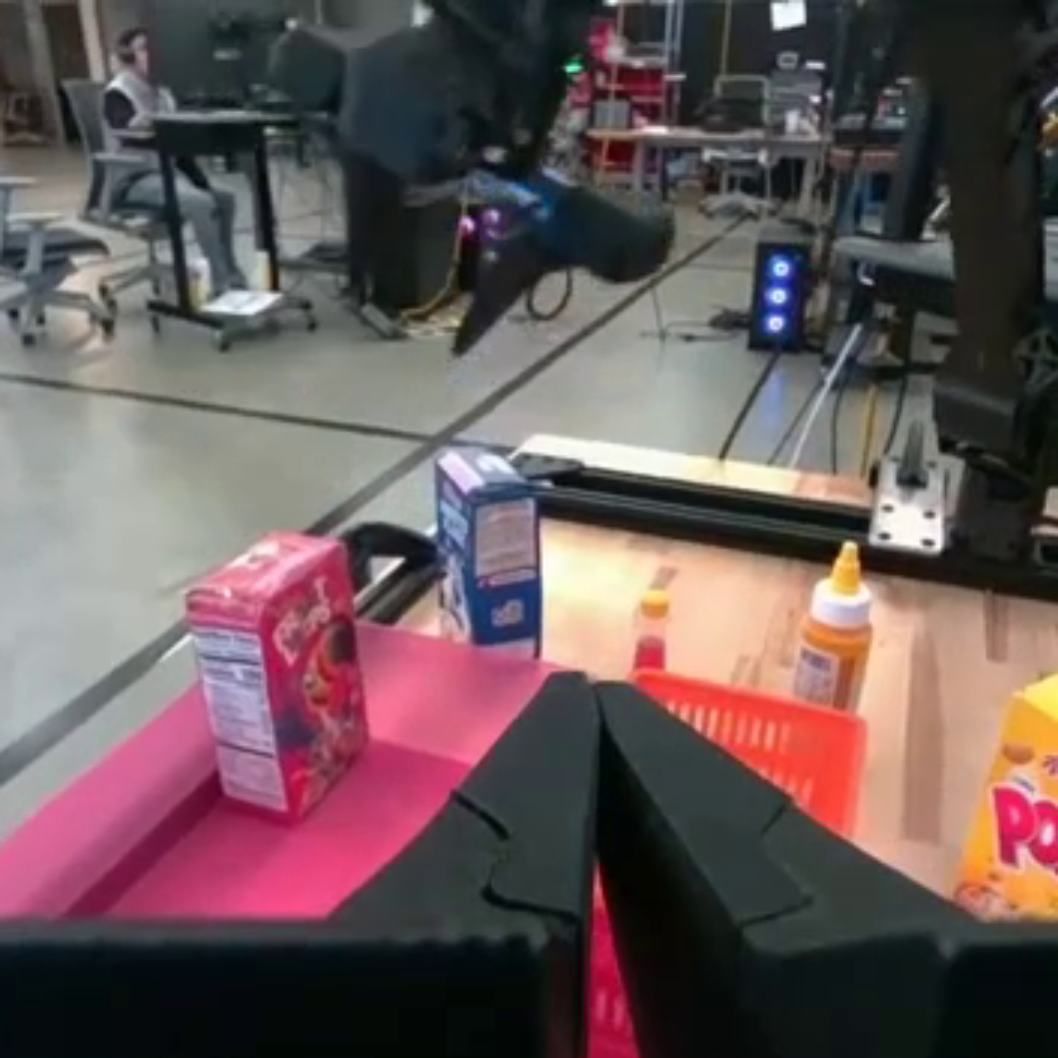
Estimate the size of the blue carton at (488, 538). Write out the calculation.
Real size ≈ 11.1 cm
Edge pixels: (485, 452), (493, 647)
Size in pixels = sqrt((493 - 485)^2 + (647 - 452)^2) = 195 px
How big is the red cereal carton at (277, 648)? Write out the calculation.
Real size ≈ 13.1 cm
Edge pixels: (260, 542), (305, 811)
Size in pixels = sqrt((305 - 260)^2 + (811 - 542)^2) = 273 px
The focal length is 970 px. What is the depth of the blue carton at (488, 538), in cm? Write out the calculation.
Distance = focal length * real size / size in pixels = 970 * 11.1 / 195 = 55.2 cm
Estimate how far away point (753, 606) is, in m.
0.660
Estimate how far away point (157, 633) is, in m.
2.215
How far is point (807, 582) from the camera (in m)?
0.691
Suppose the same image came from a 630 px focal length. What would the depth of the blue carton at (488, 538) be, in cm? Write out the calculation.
Distance = focal length * real size / size in pixels = 630 * 11.1 / 195 = 35.9 cm
